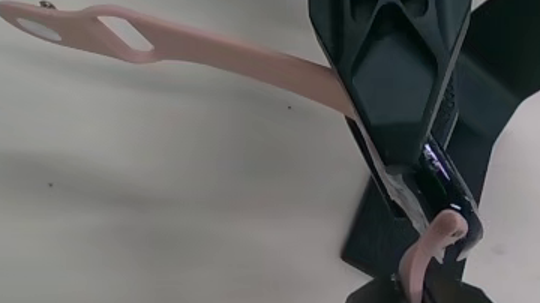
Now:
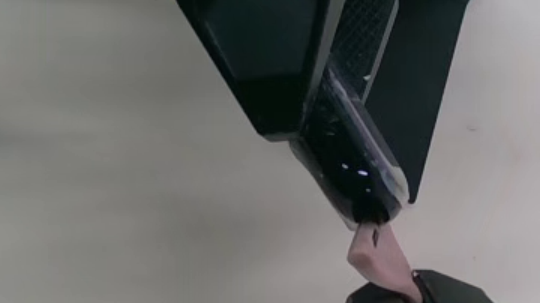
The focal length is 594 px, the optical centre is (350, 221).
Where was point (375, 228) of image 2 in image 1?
moved
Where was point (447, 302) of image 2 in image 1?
on the gripper
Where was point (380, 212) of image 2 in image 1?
moved
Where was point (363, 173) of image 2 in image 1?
moved
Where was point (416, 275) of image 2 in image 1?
on the gripper
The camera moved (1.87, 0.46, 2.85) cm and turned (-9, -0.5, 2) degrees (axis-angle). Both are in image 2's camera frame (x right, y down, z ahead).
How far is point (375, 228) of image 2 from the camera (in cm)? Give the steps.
In image 1: it moved, so can't triangulate
Estimated depth: about 8.5 cm
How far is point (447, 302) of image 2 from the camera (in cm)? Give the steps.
In image 1: it moves with the camera, so can't triangulate
Estimated depth: about 7.8 cm
